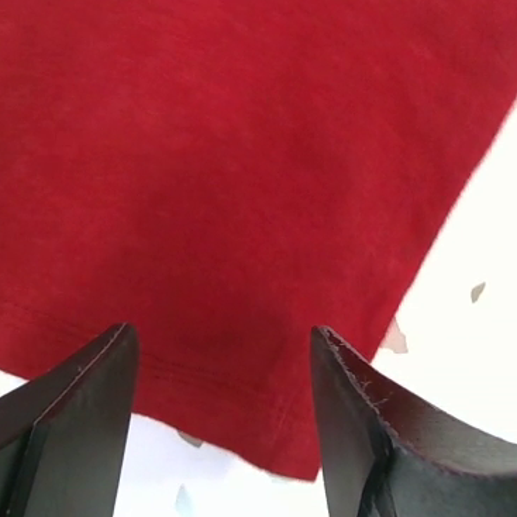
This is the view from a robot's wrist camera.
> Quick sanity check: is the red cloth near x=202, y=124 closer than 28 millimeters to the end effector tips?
No
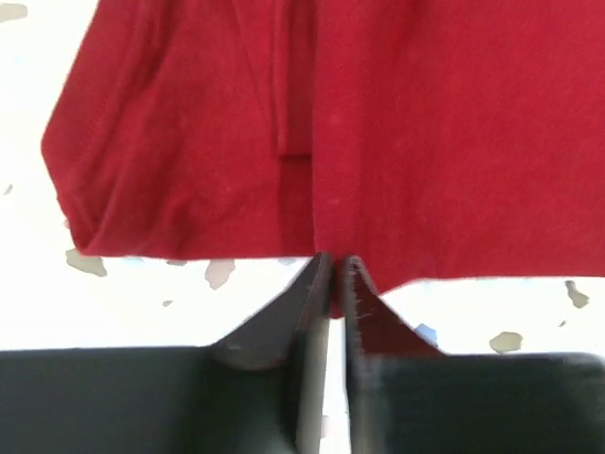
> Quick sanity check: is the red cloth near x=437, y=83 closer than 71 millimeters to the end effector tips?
No
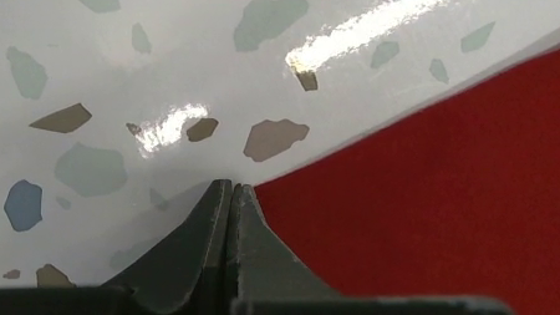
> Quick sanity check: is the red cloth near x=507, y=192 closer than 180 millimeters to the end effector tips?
Yes
